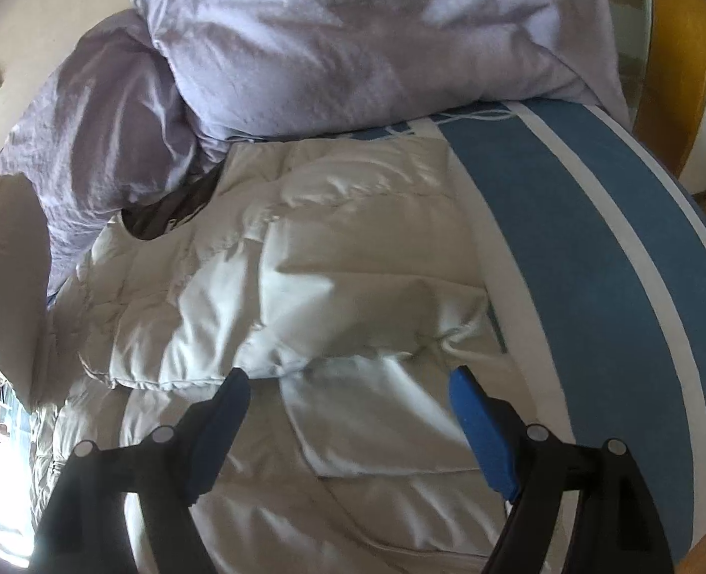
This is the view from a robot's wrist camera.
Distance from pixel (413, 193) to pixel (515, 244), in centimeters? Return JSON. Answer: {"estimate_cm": 9.0}
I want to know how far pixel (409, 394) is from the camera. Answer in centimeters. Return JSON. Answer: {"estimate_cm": 13.4}
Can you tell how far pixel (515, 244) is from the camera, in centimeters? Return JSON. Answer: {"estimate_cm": 19.9}
